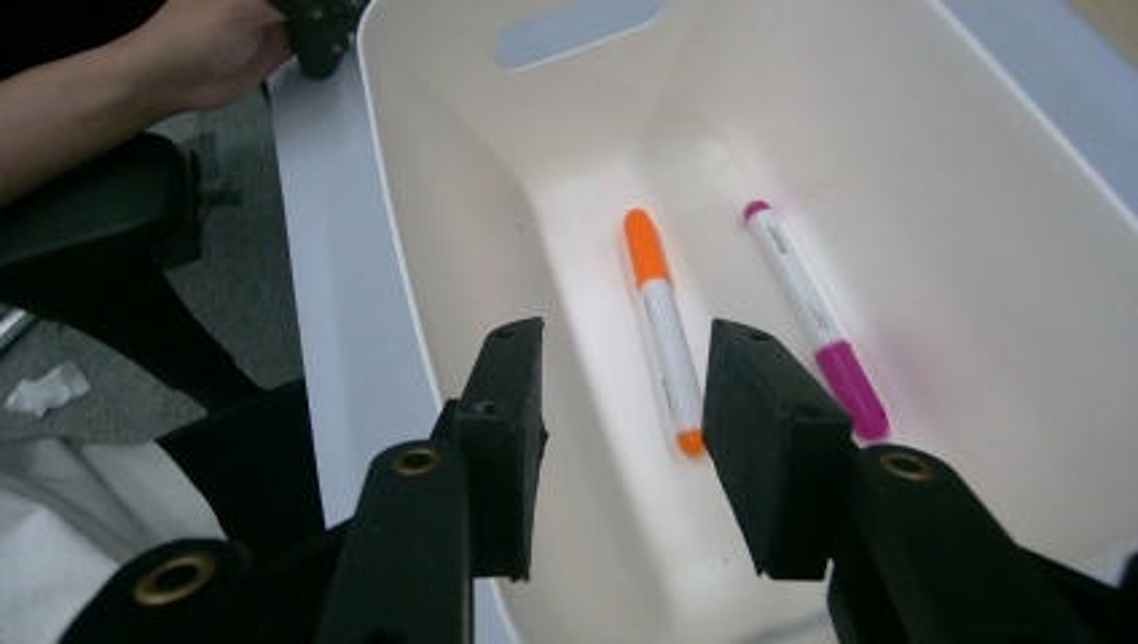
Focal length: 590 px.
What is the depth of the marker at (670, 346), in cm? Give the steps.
True size ≈ 13.2 cm
Edges: (636, 209), (698, 454)
Size in the image = sqrt((698 - 636)^2 + (454 - 209)^2) = 253 px
Depth = focal length * true size / size in the image = 590 * 13.2 / 253 = 30.8 cm
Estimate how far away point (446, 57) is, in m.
0.256
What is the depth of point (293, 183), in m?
0.385
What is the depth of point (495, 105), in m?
0.289
